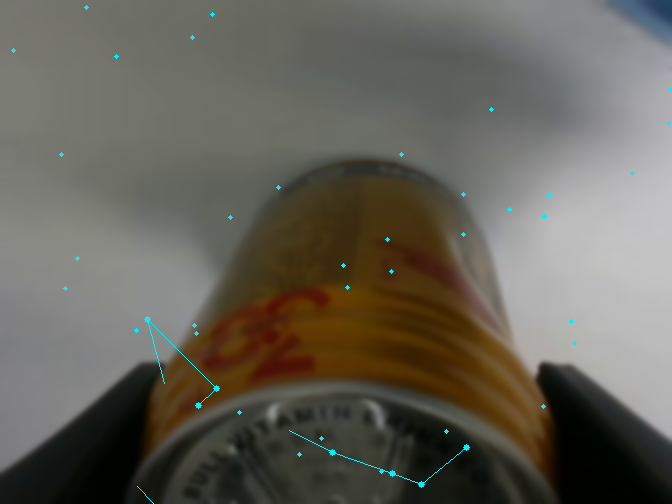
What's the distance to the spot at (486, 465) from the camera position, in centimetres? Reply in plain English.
About 8.2cm.
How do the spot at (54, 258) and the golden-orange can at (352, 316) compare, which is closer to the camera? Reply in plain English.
The golden-orange can at (352, 316) is nearer.
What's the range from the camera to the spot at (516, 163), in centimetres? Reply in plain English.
The spot at (516, 163) sits about 15.2cm away.
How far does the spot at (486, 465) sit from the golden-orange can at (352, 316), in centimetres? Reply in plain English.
Around 2.6cm.
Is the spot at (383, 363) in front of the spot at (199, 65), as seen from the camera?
Yes.
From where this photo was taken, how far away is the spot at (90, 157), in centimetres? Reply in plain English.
Roughly 16.2cm.
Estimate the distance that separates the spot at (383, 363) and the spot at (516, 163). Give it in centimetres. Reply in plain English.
Just about 8.7cm.
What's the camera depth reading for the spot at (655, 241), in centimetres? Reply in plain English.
About 15.5cm.
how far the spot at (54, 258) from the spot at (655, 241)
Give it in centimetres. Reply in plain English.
Looks like 15.5cm.
